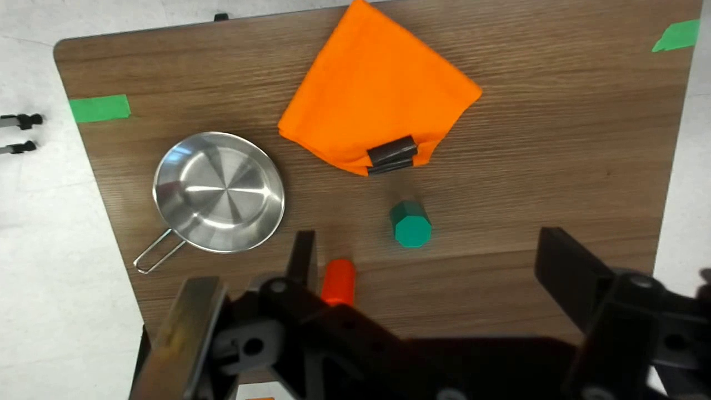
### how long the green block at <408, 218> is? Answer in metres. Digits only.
0.054

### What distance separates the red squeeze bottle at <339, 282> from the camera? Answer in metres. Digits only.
0.435

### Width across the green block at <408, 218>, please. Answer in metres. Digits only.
0.038

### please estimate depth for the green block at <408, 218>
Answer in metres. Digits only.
0.434

